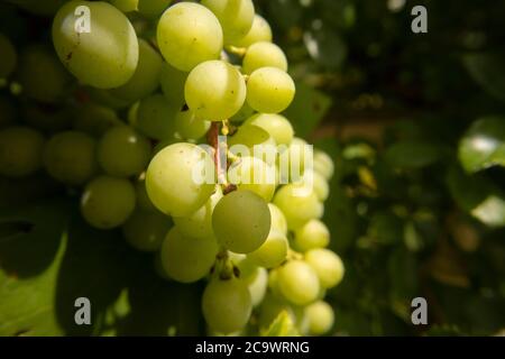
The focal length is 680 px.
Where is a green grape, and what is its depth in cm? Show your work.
Position in the image: (180, 178)
Edge pixels: (164, 212), (195, 146)
Span in the image = sqrt((195 - 164)**2 + (212 - 146)**2) = 73 px
True span ~ 1.8 cm
Depth = focal length * true span / span in the image = 680 * 1.8 / 73 = 16.8 cm
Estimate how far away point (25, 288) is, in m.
0.193
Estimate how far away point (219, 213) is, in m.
0.162
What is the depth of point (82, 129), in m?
0.206
